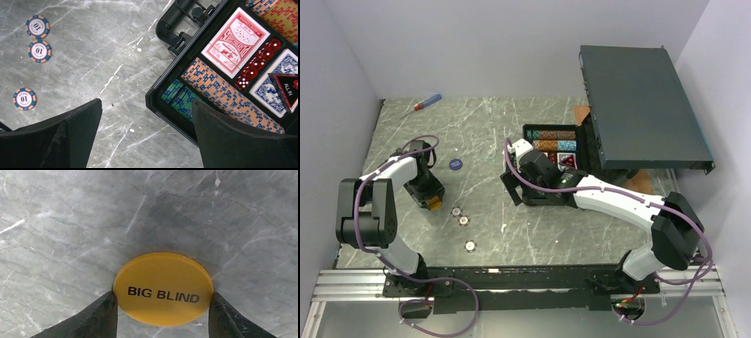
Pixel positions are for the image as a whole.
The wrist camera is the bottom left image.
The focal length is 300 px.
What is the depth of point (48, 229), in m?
0.125
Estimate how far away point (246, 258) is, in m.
0.135
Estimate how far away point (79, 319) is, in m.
0.103
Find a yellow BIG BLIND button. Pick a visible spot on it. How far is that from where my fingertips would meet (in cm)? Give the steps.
Where the fingertips would meet: at (163, 296), depth ≈ 14.9 cm
Yellow BIG BLIND button: at (163, 275), depth ≈ 13.7 cm
Forward = object depth − fingertip depth = 13.7 − 14.9 = -1.2 cm
Right of the fingertips ≈ 0.0 cm
Down from the fingertips ≈ -1.1 cm
Straight-line distance = √(forward² + right² + down²) = √((-1.2)² + 0.0² + (-1.1)²) = 1.6 cm
